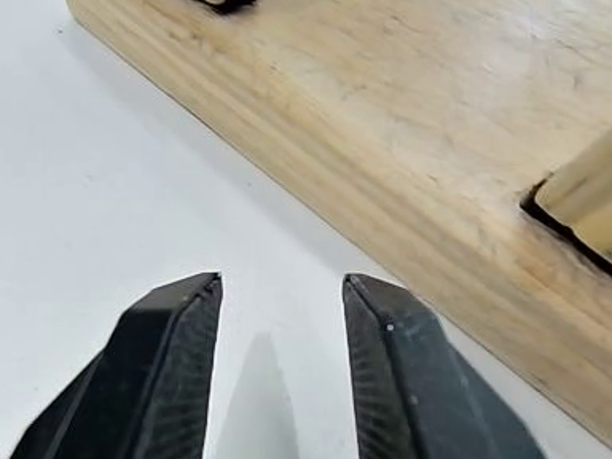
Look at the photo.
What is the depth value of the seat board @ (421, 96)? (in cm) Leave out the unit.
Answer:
13.9
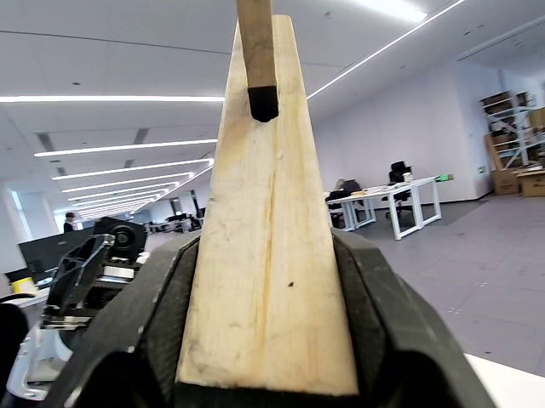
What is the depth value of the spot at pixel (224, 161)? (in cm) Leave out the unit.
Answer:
9.7
